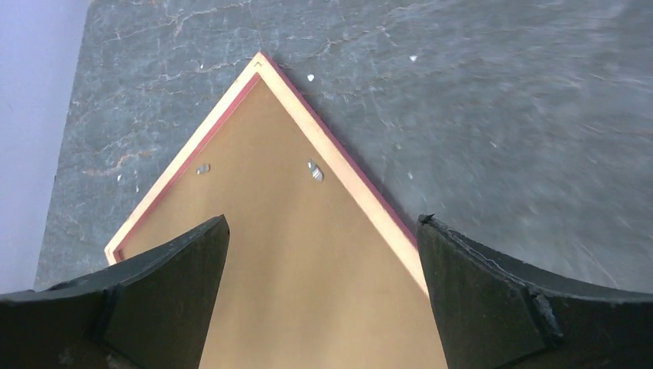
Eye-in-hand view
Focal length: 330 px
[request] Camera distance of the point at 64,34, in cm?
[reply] 57.9 centimetres
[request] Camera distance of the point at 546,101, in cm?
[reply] 22.5 centimetres
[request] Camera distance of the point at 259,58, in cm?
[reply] 33.0 centimetres
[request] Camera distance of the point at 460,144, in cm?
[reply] 25.0 centimetres
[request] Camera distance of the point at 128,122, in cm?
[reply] 46.1 centimetres
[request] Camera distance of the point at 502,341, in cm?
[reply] 7.8 centimetres
